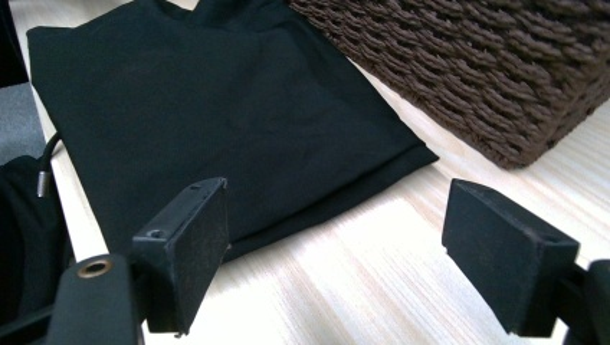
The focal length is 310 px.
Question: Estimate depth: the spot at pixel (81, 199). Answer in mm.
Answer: 209

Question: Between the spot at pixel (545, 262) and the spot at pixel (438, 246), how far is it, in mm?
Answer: 113

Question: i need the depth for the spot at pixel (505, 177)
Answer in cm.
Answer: 19.6

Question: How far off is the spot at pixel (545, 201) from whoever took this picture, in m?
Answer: 0.183

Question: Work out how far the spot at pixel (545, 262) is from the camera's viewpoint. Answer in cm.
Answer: 6.5

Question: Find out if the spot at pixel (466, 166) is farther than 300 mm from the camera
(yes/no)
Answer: No.

